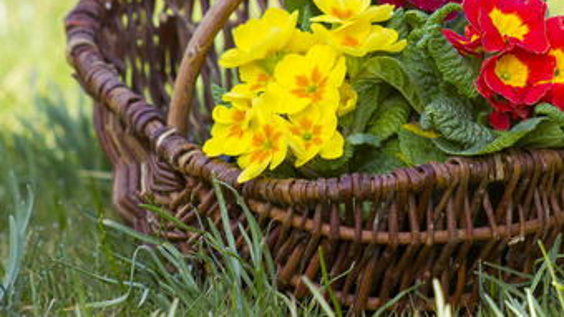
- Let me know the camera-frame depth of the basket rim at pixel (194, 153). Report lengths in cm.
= 67.9
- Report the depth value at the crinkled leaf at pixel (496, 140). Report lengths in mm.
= 660
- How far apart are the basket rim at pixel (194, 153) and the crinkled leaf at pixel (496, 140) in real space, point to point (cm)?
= 16.6
